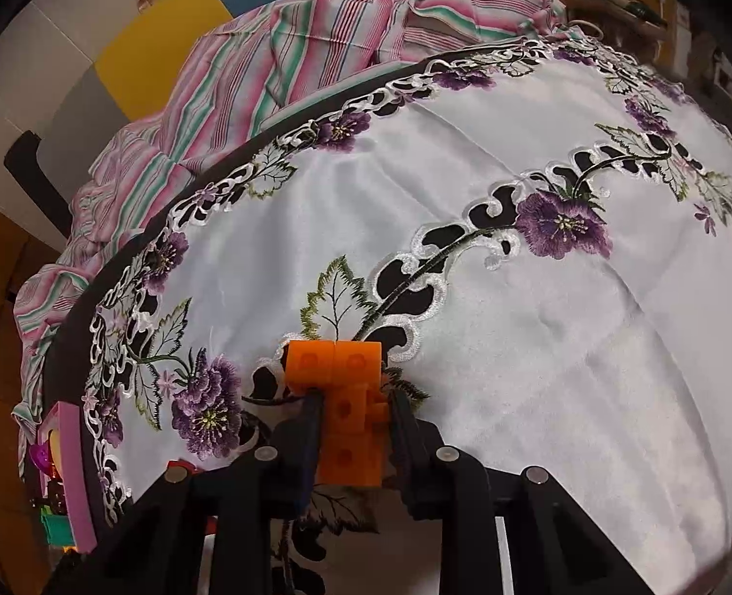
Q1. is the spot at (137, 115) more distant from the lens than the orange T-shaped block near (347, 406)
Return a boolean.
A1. True

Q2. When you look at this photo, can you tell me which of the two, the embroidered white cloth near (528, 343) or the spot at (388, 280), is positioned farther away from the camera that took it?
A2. It's the spot at (388, 280).

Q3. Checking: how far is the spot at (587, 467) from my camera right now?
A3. Its depth is about 8.4 cm.

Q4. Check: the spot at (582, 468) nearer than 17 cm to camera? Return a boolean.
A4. True

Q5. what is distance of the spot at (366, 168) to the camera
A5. Roughly 19.3 cm from the viewpoint.

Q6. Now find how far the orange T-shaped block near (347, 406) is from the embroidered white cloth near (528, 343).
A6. 8.3 cm

